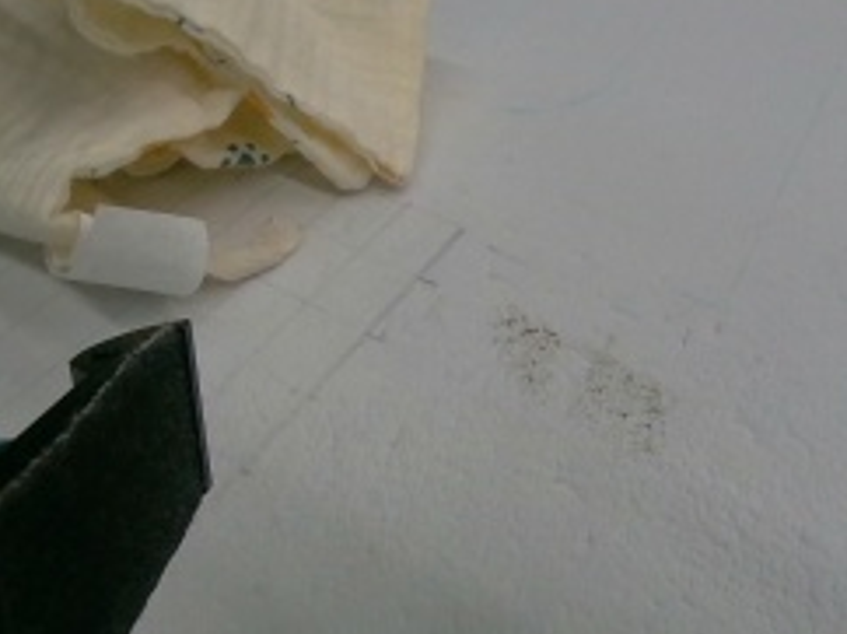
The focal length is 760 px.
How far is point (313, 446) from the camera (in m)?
0.173
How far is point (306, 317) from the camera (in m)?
0.199
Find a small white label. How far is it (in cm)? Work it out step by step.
Location: (131, 250)
Edge pixels: (80, 242), (208, 260)
Apparent size = √((208 − 80)² + (260 − 242)²) = 129 px
True size ≈ 3.0 cm
Distance from the camera = focal length × true size / apparent size = 760 × 3.0 / 129 = 17.7 cm
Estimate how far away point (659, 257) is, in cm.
21.8
